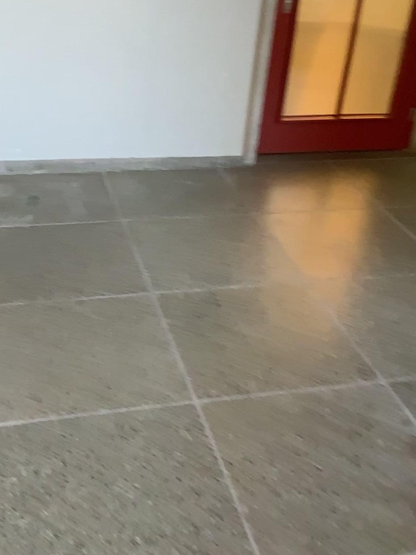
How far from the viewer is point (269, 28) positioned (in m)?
3.85

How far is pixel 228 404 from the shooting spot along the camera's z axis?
7.82ft

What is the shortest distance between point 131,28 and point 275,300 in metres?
1.68

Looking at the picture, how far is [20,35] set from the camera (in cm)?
350

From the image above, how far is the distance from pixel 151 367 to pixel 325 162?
2.31 meters

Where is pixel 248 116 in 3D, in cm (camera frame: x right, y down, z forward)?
(23, -92, 405)

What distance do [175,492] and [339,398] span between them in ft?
2.33

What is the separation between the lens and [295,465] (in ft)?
7.16

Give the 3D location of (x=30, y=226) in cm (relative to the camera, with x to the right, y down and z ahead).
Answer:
(-84, -24, 334)

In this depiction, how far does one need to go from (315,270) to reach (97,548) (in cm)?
172

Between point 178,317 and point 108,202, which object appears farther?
point 108,202

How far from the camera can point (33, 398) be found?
231 centimetres

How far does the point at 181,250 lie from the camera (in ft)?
10.7

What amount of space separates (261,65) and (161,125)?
65 centimetres

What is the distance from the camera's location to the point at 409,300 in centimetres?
306

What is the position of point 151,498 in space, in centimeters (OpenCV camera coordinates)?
(-16, 61, 202)

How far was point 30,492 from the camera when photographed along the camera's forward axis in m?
1.99

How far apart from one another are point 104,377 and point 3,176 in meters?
1.76

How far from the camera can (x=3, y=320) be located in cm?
266
